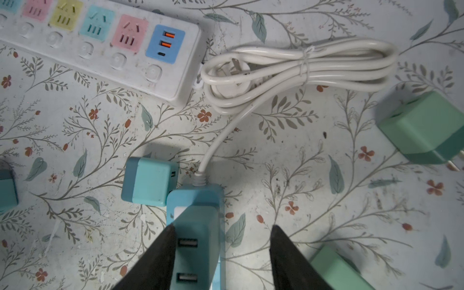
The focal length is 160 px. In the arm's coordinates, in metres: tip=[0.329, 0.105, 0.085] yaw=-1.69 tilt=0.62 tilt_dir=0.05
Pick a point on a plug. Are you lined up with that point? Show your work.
Plug: pixel (150, 175)
Going straight down, the gripper lands at: (230, 204)
Offset right in the image: about -0.074 m
Offset up in the image: about 0.029 m
Image right, in the arm's axes = (cos(yaw), sin(yaw)) = (cos(-1.69), sin(-1.69)) = (-0.119, -0.993)
Image up, in the arm's axes = (-sin(yaw), cos(yaw)) = (0.993, -0.119)
Move = offset right * image right + offset up * image up = -0.074 * (-0.119, -0.993) + 0.029 * (0.993, -0.119) = (0.038, 0.070) m
New position = tip + move = (0.329, 0.105) + (0.038, 0.070) = (0.367, 0.175) m
Length of the move = sqrt(0.038^2 + 0.070^2) = 0.080 m
Lined up (within 0.02 m)? 0.080 >= 0.02, so no
